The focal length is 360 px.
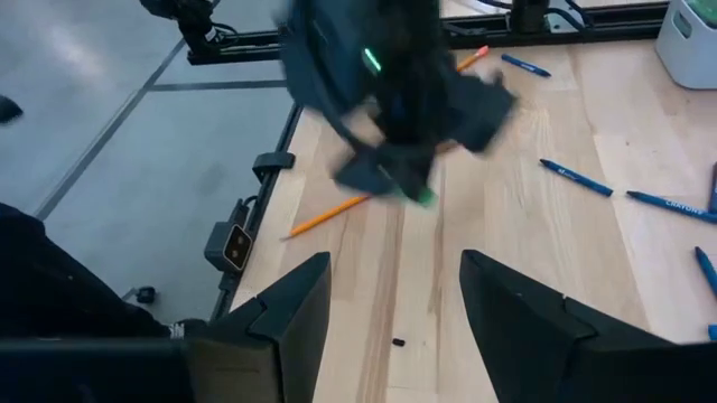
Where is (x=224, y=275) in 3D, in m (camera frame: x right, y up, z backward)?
(-0.161, -0.086, -0.428)

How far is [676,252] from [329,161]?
1.341ft

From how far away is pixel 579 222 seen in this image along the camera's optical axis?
40.0 cm

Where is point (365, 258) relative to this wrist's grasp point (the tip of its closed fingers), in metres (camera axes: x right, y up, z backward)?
(-0.004, -0.044, -0.307)

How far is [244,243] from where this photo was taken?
430 millimetres

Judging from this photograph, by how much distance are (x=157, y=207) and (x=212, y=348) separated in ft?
6.212

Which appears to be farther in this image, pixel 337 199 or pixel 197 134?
pixel 197 134

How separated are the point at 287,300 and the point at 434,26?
238mm

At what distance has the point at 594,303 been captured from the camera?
34.7 centimetres

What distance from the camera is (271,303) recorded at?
0.070 meters

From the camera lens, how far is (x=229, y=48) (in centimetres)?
71.8

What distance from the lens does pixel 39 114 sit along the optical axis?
7.673 feet

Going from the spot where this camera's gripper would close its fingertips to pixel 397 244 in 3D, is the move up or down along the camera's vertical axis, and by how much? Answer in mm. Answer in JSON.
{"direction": "down", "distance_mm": 29}

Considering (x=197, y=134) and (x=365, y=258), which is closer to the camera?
(x=365, y=258)

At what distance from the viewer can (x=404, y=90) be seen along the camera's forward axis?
27.3 centimetres

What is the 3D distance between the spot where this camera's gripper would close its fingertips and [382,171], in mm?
168

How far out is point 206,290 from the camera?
1385mm

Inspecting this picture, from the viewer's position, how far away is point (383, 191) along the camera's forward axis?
0.895 ft

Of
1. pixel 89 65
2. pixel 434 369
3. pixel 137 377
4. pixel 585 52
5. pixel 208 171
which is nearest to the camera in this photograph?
pixel 137 377

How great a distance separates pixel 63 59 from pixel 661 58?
3.643 meters

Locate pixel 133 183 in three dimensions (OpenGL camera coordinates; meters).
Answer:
(-1.142, 0.103, -1.811)

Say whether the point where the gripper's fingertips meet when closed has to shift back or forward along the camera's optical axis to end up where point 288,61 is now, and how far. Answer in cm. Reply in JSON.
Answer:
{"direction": "forward", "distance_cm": 10.9}

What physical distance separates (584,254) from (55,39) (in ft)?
13.420

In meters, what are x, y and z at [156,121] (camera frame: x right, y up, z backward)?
(-1.192, 0.479, -2.100)

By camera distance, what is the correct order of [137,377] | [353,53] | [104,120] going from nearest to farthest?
[137,377]
[353,53]
[104,120]

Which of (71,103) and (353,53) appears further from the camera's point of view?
(71,103)

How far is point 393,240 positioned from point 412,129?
6.61 inches
